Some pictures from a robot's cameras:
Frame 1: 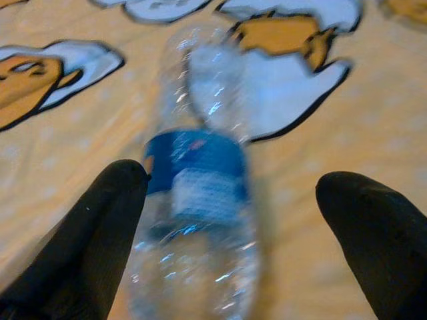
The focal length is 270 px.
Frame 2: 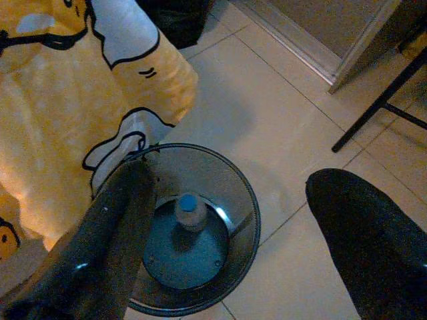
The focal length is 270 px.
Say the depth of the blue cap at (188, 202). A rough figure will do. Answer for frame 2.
0.50 metres.
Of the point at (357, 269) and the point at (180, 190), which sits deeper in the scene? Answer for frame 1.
The point at (180, 190).
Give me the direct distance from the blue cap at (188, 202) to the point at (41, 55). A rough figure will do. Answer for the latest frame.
0.33 metres.
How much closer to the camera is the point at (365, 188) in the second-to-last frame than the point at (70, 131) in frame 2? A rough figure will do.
0.22 metres.
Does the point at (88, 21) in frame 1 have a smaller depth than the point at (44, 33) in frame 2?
No.
